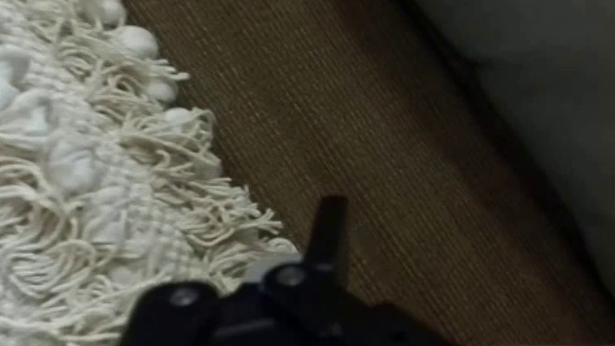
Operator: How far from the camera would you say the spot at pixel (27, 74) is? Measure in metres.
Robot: About 0.208 m.
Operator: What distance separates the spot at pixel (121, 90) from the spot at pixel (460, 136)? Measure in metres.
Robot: About 0.201 m.
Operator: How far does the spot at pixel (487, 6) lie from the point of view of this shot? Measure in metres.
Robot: About 0.297 m.
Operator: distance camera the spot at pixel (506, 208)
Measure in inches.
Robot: About 13.6 in.
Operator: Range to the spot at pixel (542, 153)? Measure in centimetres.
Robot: About 31.4 cm.
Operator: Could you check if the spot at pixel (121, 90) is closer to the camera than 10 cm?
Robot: No.
